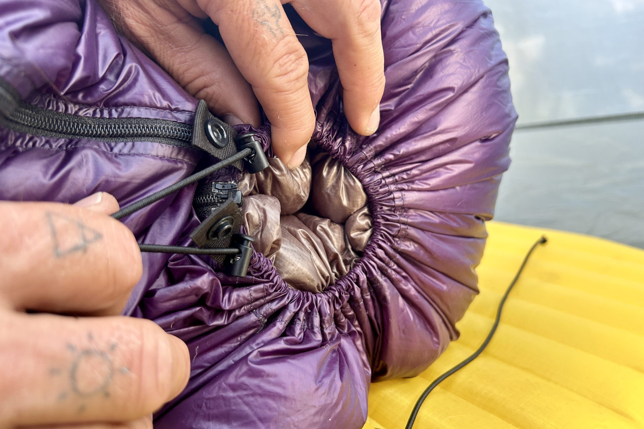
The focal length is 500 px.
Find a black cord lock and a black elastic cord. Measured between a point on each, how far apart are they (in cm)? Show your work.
Black cord lock: pixel (241, 257), depth ≈ 18.7 cm
Black elastic cord: pixel (179, 185), depth ≈ 17.1 cm
Offset across the image ≈ 3.2 cm
Depth offset = 18.7 − 17.1 = 1.6 cm
Distance = √(offset across the image² + depth offset²) = √(3.2² + 1.6²) = 3.6 cm
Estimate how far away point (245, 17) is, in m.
0.172
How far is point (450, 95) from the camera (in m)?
0.232
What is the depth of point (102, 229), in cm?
12.1
